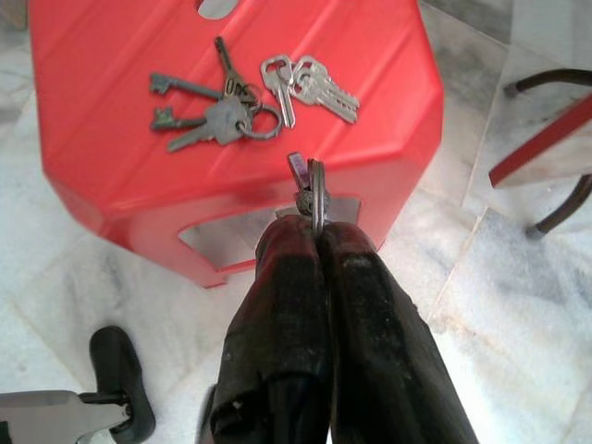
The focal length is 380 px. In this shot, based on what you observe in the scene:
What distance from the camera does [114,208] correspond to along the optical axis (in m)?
0.23

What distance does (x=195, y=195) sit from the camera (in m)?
0.22

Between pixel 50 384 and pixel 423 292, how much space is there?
0.66m

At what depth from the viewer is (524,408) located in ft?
2.02

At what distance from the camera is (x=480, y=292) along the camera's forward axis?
0.65 meters

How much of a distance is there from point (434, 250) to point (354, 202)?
41.6cm

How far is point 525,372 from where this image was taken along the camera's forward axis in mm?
624

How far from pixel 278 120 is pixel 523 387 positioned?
2.148 ft

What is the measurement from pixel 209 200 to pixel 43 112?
127mm

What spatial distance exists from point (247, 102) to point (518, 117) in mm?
657

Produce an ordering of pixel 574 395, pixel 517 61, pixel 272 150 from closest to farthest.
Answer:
pixel 272 150
pixel 574 395
pixel 517 61

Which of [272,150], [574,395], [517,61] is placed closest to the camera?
[272,150]

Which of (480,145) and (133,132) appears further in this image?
(480,145)

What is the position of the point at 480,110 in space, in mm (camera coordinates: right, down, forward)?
(350, -204, 693)

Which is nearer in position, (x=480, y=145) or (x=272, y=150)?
(x=272, y=150)

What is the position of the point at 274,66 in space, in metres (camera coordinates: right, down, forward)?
(-0.012, -0.097, 0.235)

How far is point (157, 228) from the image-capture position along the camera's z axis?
26.4 centimetres

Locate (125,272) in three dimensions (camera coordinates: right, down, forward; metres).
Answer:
(-0.298, 0.094, 0.663)

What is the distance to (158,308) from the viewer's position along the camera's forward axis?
65.2 centimetres

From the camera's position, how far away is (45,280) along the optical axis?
668 mm

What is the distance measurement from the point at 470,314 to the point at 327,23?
22.39 inches

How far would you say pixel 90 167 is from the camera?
0.23m

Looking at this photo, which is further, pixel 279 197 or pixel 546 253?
pixel 546 253
